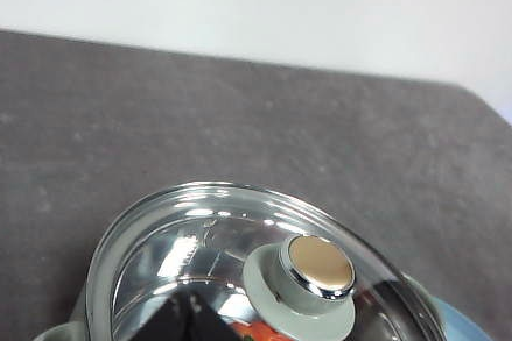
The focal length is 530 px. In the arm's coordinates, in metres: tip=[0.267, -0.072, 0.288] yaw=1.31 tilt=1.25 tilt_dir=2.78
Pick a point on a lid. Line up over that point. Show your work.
Lid: pixel (189, 238)
Where the gripper would land: below the image
Error right in the image ≈ 0.049 m
Error up in the image ≈ 0.195 m
Image right, in the arm's axes = (cos(yaw), sin(yaw)) = (cos(1.31), sin(1.31)) = (0.258, 0.966)
Image up, in the arm's axes = (-sin(yaw), cos(yaw)) = (-0.966, 0.258)
Move = error right × image right + error up × image up = 0.049 × (0.258, 0.966) + 0.195 × (-0.966, 0.258) = (-0.176, 0.098) m
Goal = tip + move = (0.267, -0.072) + (-0.176, 0.098) = (0.091, 0.026) m
Distance to move = √((-0.176)² + 0.098²) = 0.201 m
Already lined up (within 0.02 m)? 0.201 ≥ 0.02, so no
